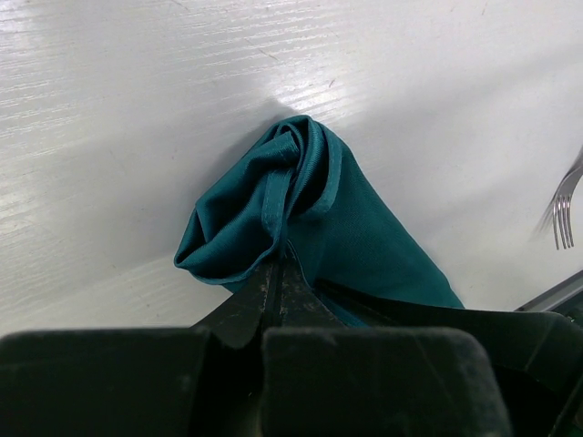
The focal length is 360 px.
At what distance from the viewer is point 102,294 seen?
151 mm

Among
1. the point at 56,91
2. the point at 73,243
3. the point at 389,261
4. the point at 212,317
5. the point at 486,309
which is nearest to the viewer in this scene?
the point at 212,317

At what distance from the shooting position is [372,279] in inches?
7.87

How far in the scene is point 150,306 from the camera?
16.5cm

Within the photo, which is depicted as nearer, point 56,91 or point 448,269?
point 56,91

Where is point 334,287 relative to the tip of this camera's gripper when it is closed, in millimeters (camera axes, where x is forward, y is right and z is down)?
(31, 26, 16)

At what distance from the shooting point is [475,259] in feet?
0.917

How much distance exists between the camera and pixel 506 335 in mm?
110

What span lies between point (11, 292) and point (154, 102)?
91 millimetres

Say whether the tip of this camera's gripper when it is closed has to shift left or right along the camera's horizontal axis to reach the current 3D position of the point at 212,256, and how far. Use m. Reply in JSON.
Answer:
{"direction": "left", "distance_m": 0.026}

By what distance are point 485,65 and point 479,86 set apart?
0.41 inches

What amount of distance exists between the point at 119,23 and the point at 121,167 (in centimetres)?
4.7

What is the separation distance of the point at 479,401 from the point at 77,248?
0.146m

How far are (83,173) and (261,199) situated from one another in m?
0.064

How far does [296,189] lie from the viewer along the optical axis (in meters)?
0.133

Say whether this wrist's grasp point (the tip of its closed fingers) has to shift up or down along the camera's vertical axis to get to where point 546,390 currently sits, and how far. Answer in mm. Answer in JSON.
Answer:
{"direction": "down", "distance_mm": 29}

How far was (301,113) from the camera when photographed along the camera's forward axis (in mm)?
151

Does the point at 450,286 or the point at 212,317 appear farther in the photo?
the point at 450,286

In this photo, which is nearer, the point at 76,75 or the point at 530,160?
the point at 76,75

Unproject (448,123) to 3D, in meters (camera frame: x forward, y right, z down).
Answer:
(0.193, 0.084, -0.055)

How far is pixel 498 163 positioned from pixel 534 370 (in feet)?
0.559

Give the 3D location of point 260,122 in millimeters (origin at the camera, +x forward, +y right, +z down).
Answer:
(145, -14, -41)

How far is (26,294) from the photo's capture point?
0.137 meters

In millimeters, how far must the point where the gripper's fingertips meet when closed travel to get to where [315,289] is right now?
45

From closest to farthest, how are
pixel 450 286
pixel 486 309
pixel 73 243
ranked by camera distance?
pixel 73 243 < pixel 450 286 < pixel 486 309

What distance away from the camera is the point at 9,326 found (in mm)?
139

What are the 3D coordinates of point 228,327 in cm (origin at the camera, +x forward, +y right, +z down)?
(7.6, -1.4, 2.2)
